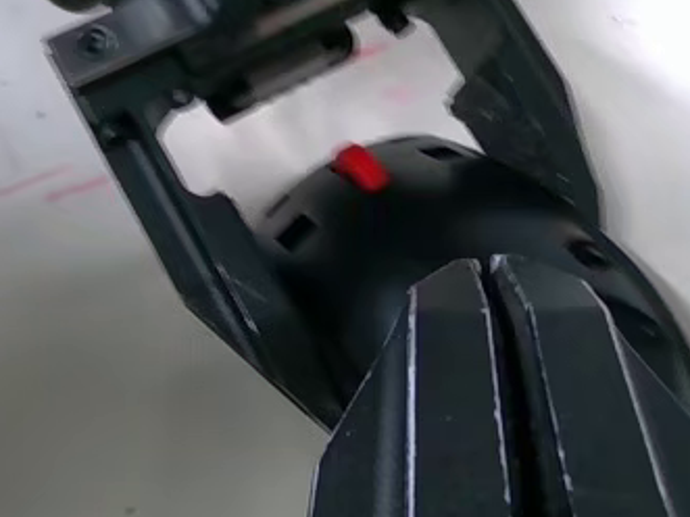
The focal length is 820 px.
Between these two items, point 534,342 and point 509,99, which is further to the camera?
point 509,99

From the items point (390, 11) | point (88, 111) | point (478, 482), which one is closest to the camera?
point (478, 482)

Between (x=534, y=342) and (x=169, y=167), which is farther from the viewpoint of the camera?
(x=169, y=167)

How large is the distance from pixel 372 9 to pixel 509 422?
0.435 ft

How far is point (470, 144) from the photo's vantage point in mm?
188

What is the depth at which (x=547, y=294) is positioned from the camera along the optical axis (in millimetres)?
77

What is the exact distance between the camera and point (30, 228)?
21.4 centimetres

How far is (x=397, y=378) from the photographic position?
0.069m

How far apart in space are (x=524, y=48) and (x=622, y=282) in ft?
0.176

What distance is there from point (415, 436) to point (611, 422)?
1.5cm

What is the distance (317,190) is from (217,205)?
0.026m

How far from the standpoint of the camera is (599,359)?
0.225ft

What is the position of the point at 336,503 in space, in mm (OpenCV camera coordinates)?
(-1, 18, 62)

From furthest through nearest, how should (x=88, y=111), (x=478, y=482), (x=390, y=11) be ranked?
(x=390, y=11), (x=88, y=111), (x=478, y=482)

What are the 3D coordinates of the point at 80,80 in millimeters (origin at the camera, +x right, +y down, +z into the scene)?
(-45, -31, 143)

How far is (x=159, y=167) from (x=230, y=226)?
16mm

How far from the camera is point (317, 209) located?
16.3 centimetres

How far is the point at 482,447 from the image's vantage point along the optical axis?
0.062m

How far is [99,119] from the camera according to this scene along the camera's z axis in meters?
0.146

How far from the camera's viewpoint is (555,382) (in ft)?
0.218

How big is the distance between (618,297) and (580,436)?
89 mm

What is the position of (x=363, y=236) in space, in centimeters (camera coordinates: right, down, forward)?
(0.4, -0.4, 15.4)

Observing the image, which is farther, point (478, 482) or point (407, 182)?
point (407, 182)
